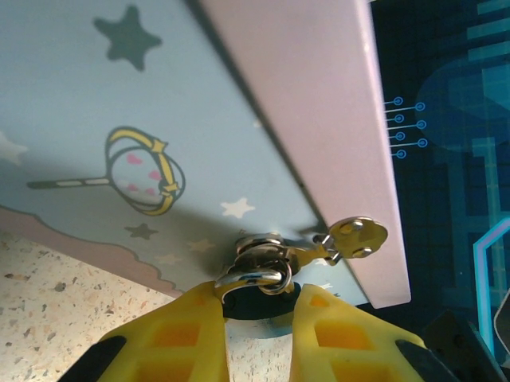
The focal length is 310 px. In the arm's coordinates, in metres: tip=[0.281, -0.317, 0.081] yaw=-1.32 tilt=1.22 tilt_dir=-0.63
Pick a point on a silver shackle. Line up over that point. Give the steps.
Silver shackle: pixel (256, 272)
Where the gripper would land: (102, 287)
Gap right in the image ≈ -0.019 m (measured in the arm's xy plane; from this camera angle, the point appears right of the landing spot)
Gap up in the image ≈ 0.011 m
Image right, in the arm's axes = (cos(yaw), sin(yaw)) = (cos(-1.32), sin(-1.32)) = (0.248, -0.969)
Image up, in the arm's axes = (-sin(yaw), cos(yaw)) = (0.969, 0.248)
Move = gap right × image right + gap up × image up = -0.019 × (0.248, -0.969) + 0.011 × (0.969, 0.248) = (0.006, 0.021) m
Target = tip + move = (0.281, -0.317) + (0.006, 0.021) = (0.287, -0.296) m
Distance to move = √(0.006² + 0.021²) = 0.022 m
Lined up already (within 0.02 m)? 0.022 ≥ 0.02, so no
